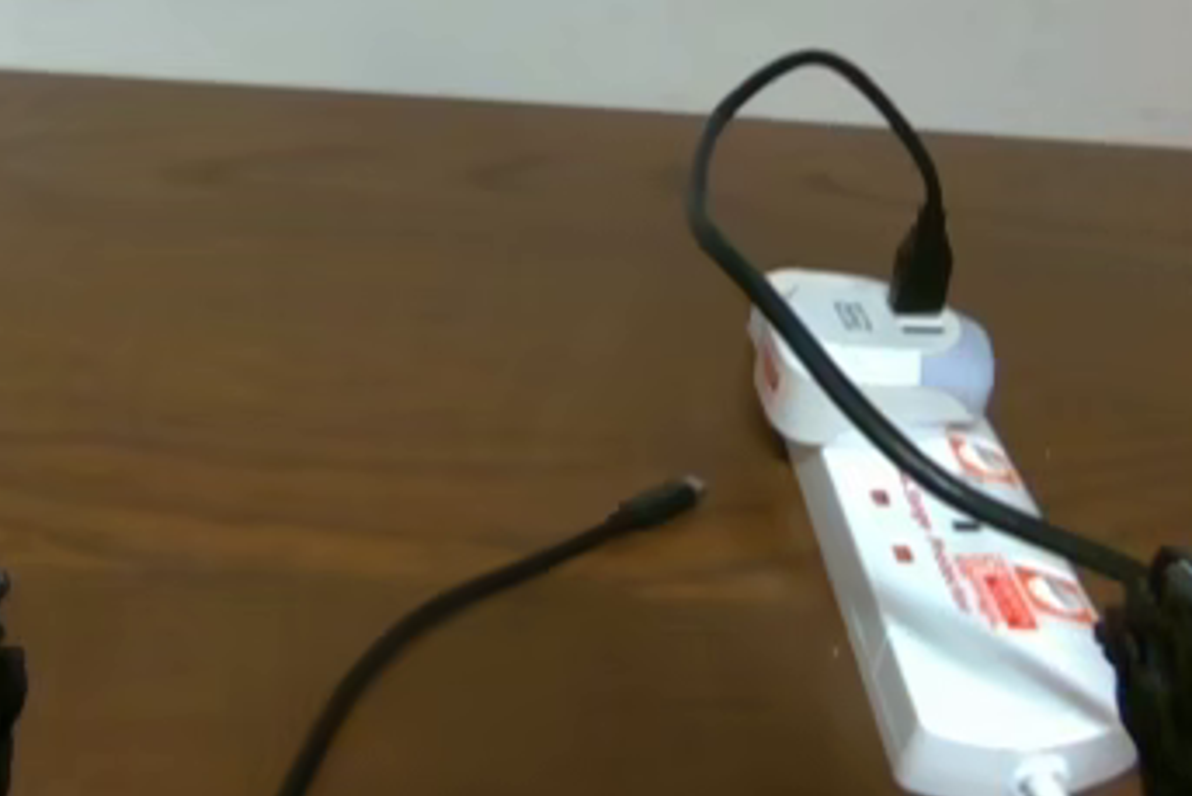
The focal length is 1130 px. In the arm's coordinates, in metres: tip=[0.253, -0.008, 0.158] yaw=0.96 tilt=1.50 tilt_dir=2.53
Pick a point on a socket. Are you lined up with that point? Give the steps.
Socket: pixel (936, 592)
Where the gripper would land if lowered straight down: below the picture
Gap right in the picture ≈ 0.111 m
Gap up in the picture ≈ 0.152 m
Picture right, in the arm's axes = (cos(yaw), sin(yaw)) = (cos(0.96), sin(0.96)) = (0.574, 0.819)
Picture up, in the arm's axes = (-sin(yaw), cos(yaw)) = (-0.819, 0.574)
Move = gap right × picture right + gap up × picture up = 0.111 × (0.574, 0.819) + 0.152 × (-0.819, 0.574) = (-0.061, 0.178) m
Goal = tip + move = (0.253, -0.008) + (-0.061, 0.178) = (0.192, 0.170) m
Distance to move = √((-0.061)² + 0.178²) = 0.188 m
Lined up (within 0.02 m)? 0.188 ≥ 0.02, so no
